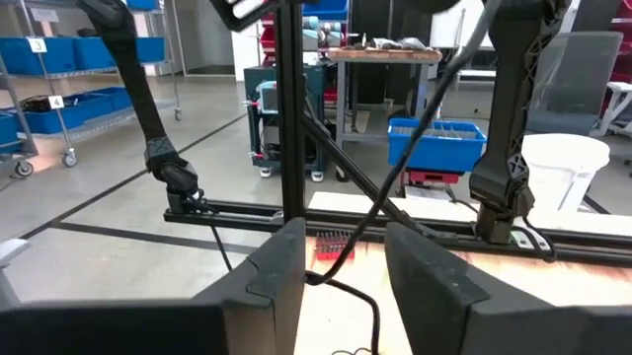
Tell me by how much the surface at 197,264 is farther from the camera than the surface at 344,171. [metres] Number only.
1.11
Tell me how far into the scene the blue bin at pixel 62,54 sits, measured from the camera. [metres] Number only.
2.72
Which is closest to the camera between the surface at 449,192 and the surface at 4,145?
surface at 449,192
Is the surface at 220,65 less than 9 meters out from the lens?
Yep.
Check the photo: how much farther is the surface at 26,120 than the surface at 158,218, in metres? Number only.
0.61
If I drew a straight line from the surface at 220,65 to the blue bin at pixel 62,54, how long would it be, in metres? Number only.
3.51
